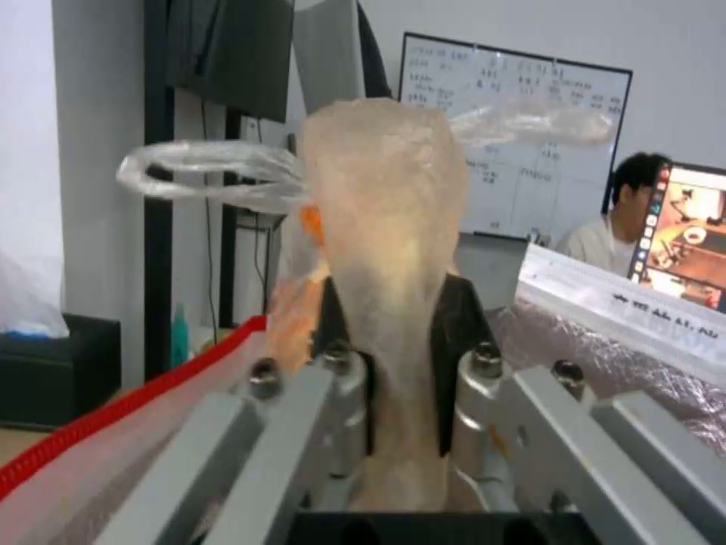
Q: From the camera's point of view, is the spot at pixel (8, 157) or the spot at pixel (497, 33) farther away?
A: The spot at pixel (497, 33) is more distant.
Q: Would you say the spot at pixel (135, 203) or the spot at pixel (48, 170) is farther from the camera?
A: The spot at pixel (135, 203), by depth.
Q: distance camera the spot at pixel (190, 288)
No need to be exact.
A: That's 1126 mm.
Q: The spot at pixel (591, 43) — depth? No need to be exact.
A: The depth is 2409 mm.
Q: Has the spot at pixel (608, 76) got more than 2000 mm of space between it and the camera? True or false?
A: true
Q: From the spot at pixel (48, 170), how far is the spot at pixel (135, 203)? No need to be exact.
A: Around 205 mm.
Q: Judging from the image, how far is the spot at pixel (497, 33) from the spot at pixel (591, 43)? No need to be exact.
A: Close to 643 mm.
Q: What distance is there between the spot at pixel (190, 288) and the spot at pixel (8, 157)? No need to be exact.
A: Best guess: 583 mm.
